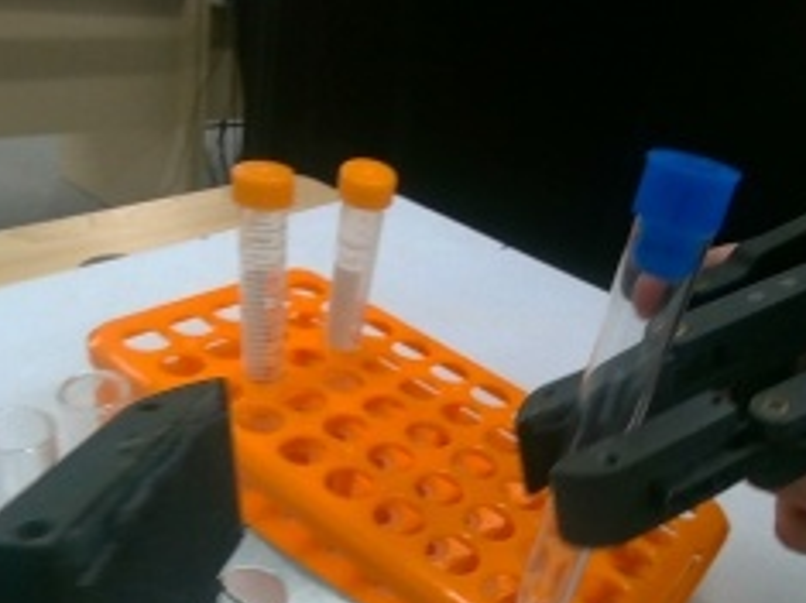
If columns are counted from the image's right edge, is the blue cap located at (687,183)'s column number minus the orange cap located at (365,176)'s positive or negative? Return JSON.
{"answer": "negative"}

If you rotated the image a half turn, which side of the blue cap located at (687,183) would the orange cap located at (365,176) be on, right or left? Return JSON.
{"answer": "right"}

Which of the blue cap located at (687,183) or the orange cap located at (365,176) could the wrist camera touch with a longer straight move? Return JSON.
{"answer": "the orange cap"}

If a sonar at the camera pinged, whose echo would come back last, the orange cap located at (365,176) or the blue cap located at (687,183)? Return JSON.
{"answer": "the orange cap"}

